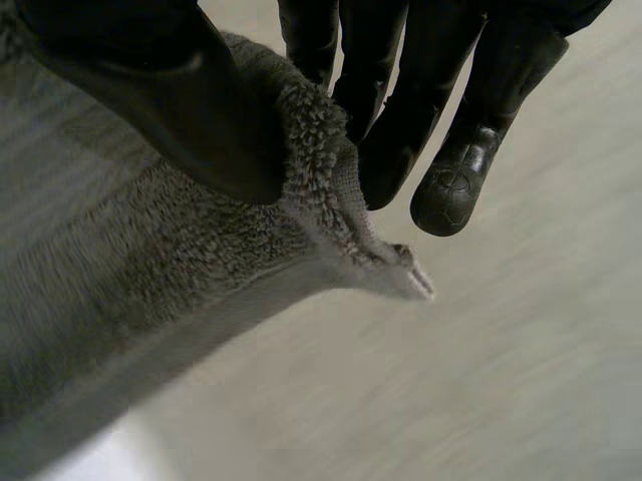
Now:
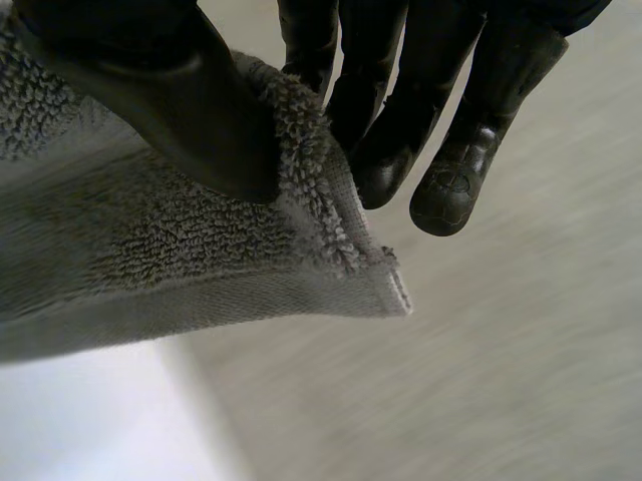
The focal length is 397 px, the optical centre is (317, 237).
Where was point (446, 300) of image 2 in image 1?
[382, 303]
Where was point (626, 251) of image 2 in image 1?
[545, 237]
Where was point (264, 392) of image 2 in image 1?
[212, 414]
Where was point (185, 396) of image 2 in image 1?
[129, 429]
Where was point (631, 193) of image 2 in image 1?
[545, 182]
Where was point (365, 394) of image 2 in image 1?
[312, 404]
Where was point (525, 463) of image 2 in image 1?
[470, 453]
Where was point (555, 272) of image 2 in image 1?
[482, 264]
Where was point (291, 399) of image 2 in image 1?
[239, 418]
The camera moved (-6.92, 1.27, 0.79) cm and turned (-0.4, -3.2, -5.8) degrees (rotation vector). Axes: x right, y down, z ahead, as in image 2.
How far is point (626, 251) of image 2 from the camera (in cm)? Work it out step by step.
Same point in image 1: (545, 237)
Lens distortion: small
Corrected for the turn = (545, 237) rotated by (0.4, 3.2, 5.8) degrees = (574, 259)
Parallax in x = 574 − 626 = -52 px
Pixels from centre = 574 − 317 = 257 px
Depth = (focal length × move right − pixels from centre × move ahead) / parallax = (397 × (-6.92) − 257 × 0.79) / (-52) = (-2747.24 − 203.03) / (-52) = -2950.27 / (-52) = 56.7 cm
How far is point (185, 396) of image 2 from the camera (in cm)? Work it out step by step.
Same point in image 1: (129, 429)
Lens distortion: small
Corrected for the turn = (129, 429) rotated by (0.4, 3.2, 5.8) degrees = (138, 402)
Parallax in x = 138 − 185 = -47 px
Pixels from centre = 138 − 317 = -179 px
Depth = (focal length × move right − pixels from centre × move ahead) / parallax = (397 × (-6.92) − (-179) × 0.79) / (-47) = (-2747.24 − (-141.41)) / (-47) = -2605.83 / (-47) = 55.4 cm
